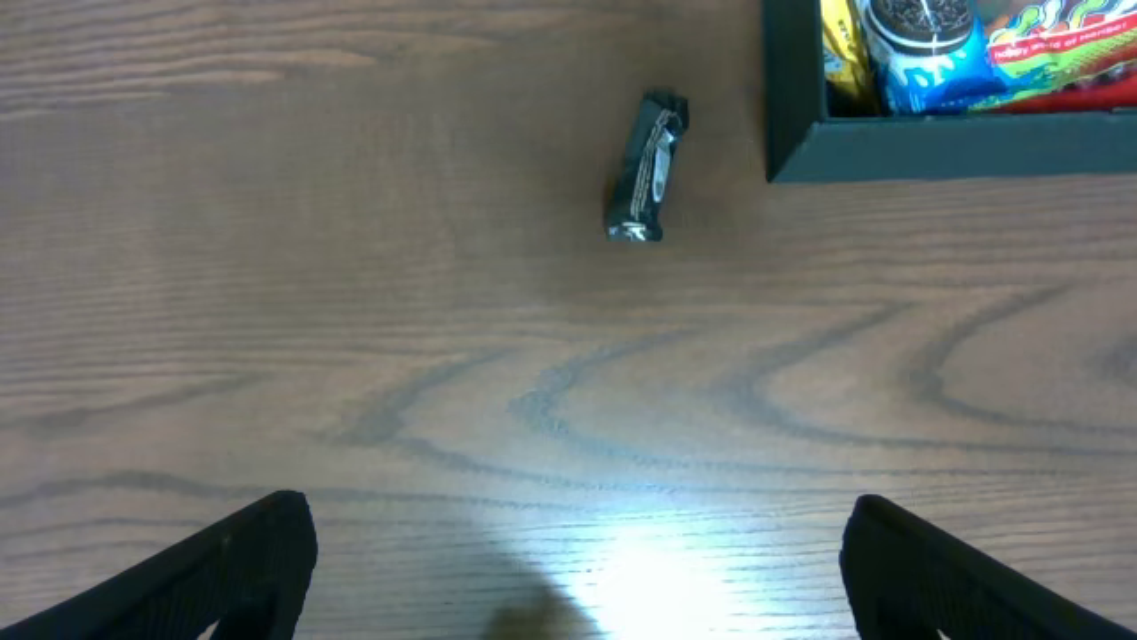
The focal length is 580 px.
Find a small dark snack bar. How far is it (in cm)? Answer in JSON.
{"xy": [644, 169], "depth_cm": 30.0}
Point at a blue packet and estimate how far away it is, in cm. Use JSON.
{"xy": [924, 56], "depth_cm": 23.8}
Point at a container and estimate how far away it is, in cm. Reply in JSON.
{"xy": [942, 150], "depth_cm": 26.0}
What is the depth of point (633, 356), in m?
0.317
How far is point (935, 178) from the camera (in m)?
0.310
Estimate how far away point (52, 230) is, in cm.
35.4
